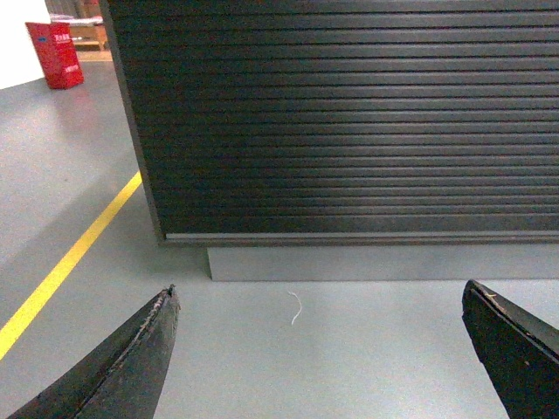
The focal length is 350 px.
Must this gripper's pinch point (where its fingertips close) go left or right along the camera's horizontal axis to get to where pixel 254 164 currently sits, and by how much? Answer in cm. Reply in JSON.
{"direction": "left", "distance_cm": 7.3}

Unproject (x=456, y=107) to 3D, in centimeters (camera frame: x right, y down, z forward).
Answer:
(30.6, -19.9, 63.8)

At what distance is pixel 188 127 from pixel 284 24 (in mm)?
248

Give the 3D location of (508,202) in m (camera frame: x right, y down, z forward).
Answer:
(0.473, -0.030, 0.750)

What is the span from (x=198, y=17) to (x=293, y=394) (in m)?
0.692

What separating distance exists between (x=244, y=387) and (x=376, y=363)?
26.3 cm

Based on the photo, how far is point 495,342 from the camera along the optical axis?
85 mm

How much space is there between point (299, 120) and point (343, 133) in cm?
8.9

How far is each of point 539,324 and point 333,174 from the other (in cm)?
62.8

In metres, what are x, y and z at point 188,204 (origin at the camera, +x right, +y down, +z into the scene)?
(-0.217, -0.026, 0.763)

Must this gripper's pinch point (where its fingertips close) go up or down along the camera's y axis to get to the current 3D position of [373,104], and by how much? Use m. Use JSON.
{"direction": "up", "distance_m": 0.228}

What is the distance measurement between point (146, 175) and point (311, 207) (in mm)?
344

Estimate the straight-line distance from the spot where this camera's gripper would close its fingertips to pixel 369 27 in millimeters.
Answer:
602

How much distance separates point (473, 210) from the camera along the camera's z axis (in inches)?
29.88

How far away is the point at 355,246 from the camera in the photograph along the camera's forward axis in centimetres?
84.4

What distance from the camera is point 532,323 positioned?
0.257 feet

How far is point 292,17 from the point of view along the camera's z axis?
58.2 centimetres

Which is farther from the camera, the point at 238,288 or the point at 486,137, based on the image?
the point at 238,288

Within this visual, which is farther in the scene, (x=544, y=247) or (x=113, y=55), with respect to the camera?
(x=544, y=247)

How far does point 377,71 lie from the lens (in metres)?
0.616

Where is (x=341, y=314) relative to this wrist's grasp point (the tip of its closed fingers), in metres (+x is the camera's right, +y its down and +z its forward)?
(0.112, 0.202, 0.701)

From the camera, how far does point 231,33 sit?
1.921 feet

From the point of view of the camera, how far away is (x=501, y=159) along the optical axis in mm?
669

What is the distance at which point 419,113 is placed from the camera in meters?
0.647

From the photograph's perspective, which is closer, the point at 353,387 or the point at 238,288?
the point at 353,387
